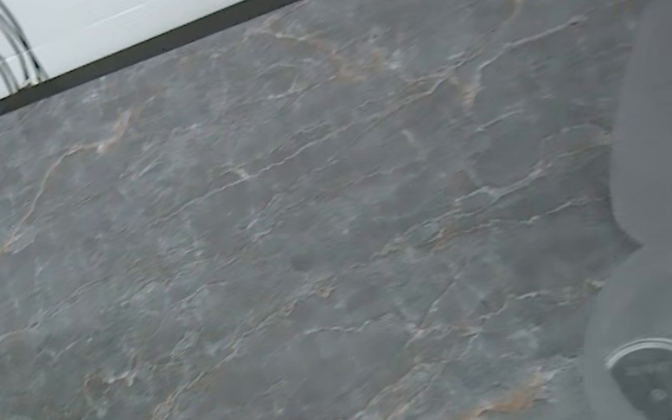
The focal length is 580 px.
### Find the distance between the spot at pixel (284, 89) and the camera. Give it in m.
Close to 0.393 meters.

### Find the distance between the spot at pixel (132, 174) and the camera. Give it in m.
Close to 0.391 meters.

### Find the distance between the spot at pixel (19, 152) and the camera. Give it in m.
Close to 0.424 meters.

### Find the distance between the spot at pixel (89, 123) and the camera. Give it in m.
Close to 0.421 meters.

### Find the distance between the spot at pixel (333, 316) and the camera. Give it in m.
Close to 0.317 meters.

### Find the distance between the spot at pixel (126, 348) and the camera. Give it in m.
Close to 0.332 meters.

